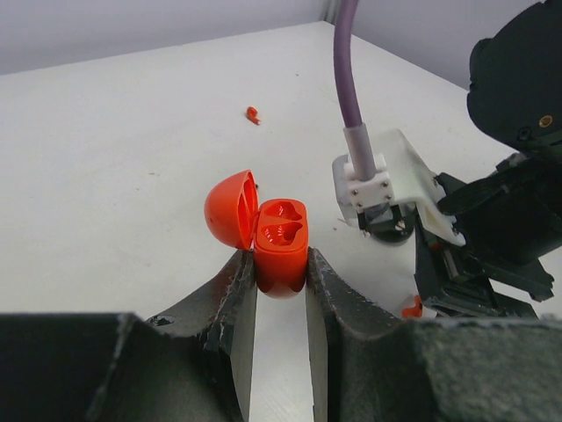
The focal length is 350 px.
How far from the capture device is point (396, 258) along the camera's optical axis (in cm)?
34.8

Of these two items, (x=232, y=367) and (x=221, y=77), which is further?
(x=221, y=77)

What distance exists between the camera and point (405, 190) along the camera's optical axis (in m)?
0.18

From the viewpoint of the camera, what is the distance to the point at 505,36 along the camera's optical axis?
143 millimetres

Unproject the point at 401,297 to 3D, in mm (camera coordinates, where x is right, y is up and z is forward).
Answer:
(111, -77, 316)

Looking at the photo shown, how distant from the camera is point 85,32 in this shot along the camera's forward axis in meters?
0.53

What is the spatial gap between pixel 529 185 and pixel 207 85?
46.6 centimetres

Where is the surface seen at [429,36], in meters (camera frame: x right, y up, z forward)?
(0.312, 0.373, 0.716)

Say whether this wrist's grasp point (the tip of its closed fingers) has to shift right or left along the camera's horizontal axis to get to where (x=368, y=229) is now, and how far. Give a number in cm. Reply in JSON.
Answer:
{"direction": "right", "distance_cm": 4.9}

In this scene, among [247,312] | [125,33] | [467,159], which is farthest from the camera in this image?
[125,33]

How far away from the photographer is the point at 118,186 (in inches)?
14.16

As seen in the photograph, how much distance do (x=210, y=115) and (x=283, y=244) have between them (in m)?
0.39

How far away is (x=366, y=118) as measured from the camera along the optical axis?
0.54 meters

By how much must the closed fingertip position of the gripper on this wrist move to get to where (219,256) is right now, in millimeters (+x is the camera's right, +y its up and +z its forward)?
(-57, -21, 169)

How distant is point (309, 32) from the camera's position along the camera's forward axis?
767 millimetres

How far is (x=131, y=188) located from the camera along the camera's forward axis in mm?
361

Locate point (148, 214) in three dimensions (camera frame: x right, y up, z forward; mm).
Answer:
(-131, -1, 340)

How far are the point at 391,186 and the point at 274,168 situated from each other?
0.26 metres

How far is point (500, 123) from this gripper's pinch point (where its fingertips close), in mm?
113

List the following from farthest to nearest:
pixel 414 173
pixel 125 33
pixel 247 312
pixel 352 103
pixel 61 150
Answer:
pixel 125 33
pixel 61 150
pixel 414 173
pixel 352 103
pixel 247 312

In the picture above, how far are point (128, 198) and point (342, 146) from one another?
28.0 centimetres

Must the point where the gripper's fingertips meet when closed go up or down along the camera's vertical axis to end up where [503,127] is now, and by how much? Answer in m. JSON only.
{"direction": "up", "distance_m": 0.056}

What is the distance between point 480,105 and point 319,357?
136 millimetres

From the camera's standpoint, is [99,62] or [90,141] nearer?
[90,141]

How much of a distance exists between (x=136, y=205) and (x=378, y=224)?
0.25 m

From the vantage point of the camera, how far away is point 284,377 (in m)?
0.25

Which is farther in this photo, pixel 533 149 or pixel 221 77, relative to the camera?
pixel 221 77
